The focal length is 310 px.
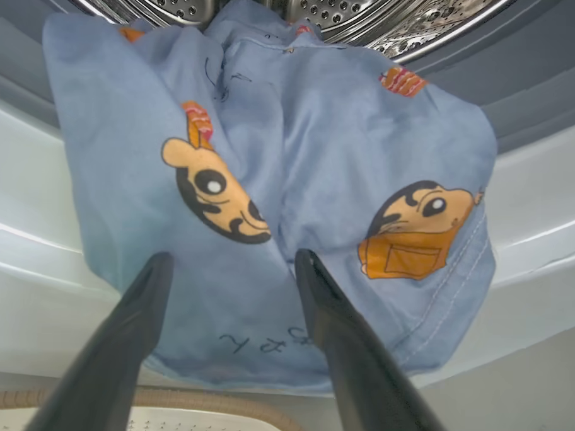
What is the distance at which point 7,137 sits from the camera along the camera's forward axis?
3.56 inches

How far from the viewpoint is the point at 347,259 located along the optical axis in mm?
113

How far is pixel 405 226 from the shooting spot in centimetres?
11.0

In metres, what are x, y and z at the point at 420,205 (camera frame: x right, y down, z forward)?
(0.042, -0.003, 0.107)

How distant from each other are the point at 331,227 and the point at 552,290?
0.530ft

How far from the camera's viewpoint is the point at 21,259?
0.411 feet

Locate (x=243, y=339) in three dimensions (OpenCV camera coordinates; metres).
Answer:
(-0.015, 0.042, 0.104)

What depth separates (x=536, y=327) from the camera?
9.45 inches

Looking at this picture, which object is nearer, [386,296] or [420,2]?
[386,296]

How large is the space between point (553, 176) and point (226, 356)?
15.0cm

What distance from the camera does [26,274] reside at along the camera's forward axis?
12.7 cm

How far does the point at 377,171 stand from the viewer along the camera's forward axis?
10.5 centimetres

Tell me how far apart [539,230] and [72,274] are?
227mm

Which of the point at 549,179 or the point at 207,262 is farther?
the point at 549,179

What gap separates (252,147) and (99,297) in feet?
0.380

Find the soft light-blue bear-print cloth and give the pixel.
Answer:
(281, 143)

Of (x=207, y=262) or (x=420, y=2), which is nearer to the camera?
(x=207, y=262)

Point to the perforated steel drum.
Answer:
[344, 5]

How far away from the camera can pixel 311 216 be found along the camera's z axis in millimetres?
104
